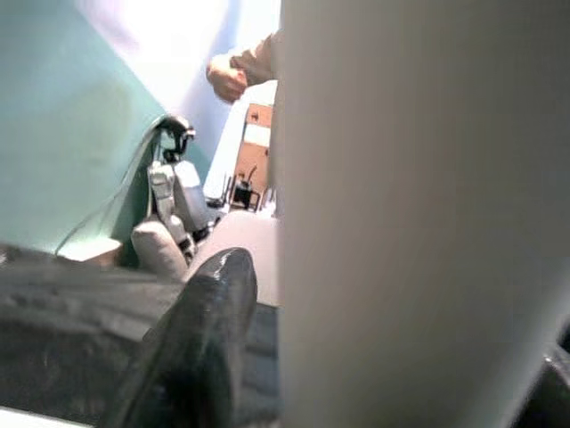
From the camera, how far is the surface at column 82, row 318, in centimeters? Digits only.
39.1
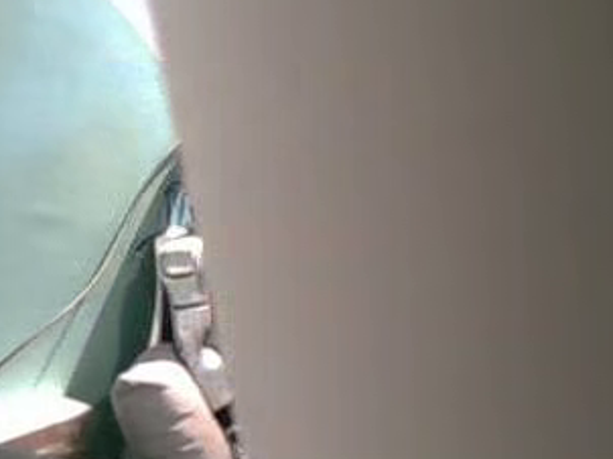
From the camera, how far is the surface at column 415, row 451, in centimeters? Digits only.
5.0
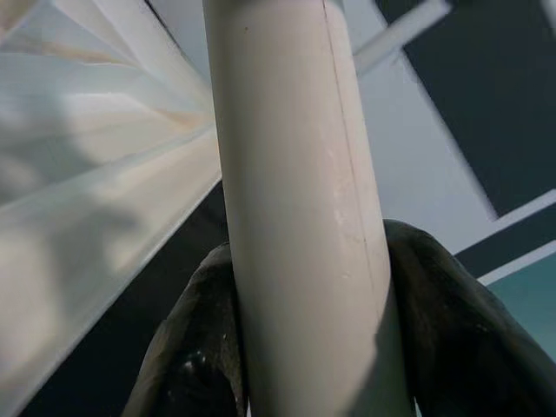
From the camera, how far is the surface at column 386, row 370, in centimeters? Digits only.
6.4
